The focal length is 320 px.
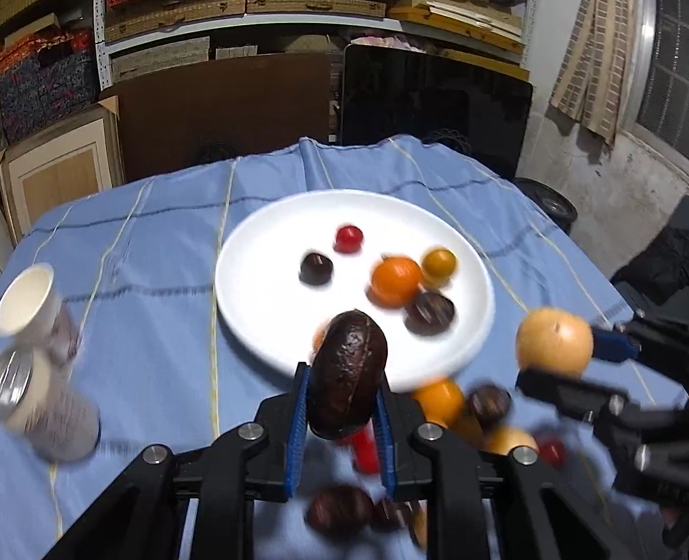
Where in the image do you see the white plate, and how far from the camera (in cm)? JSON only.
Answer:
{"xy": [251, 286], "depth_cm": 28.2}

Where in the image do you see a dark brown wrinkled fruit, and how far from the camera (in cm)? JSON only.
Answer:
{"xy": [349, 373], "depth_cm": 9.4}

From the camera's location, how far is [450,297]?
0.985 ft

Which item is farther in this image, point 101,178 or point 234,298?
point 101,178

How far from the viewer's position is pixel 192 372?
22.5cm

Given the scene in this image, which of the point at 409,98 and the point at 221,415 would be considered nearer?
the point at 221,415

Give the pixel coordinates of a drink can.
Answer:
(44, 408)

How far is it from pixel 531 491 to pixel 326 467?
16.7 centimetres

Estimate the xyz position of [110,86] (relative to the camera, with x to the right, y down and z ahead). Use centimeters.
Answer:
(-85.9, -73.6, 75.5)

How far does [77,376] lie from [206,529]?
0.270 m

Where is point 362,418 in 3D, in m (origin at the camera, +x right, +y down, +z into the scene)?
(0.006, 0.047, 0.100)

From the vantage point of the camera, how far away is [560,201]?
1252mm

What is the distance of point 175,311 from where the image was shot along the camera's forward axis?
0.267m

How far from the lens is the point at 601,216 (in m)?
1.113

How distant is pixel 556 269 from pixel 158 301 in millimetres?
477

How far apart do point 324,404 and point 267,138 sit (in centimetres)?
122.2

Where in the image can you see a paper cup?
[26, 293]

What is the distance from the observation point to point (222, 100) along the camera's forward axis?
96.5 centimetres

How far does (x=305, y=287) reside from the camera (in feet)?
0.971

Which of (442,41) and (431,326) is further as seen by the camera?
(442,41)

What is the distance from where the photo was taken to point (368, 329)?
10.8cm
